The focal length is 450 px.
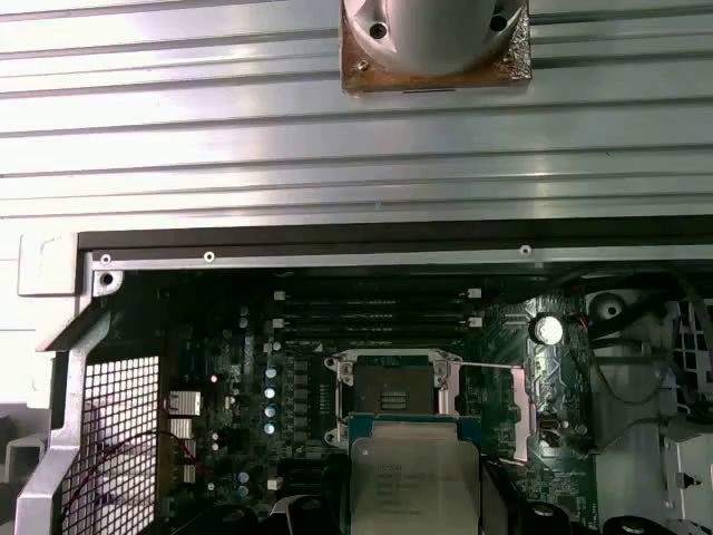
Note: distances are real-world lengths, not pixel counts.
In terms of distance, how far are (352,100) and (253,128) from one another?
3.52 inches

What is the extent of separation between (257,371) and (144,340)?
90 mm

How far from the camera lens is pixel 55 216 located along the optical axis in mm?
397

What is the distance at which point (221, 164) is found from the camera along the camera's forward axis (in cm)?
38.6

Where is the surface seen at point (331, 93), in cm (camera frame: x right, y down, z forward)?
(-2.2, -15.5, 38.3)

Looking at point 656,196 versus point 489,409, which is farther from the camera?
point 656,196

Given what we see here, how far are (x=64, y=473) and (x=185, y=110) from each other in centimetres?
30.3

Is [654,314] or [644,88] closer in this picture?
[654,314]

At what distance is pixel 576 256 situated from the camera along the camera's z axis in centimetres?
18.5

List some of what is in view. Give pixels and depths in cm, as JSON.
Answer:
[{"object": "cpu", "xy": [411, 480], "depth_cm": 15.0}]

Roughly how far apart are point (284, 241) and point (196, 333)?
0.189 metres

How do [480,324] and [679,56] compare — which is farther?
[679,56]

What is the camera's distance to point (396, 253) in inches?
7.51

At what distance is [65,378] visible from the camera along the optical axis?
0.217 meters

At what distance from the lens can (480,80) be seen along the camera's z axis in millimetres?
363

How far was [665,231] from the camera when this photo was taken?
0.182 m

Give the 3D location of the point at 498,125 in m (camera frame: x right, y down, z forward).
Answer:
(0.119, -0.123, 0.370)

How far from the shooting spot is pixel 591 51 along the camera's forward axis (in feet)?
1.212
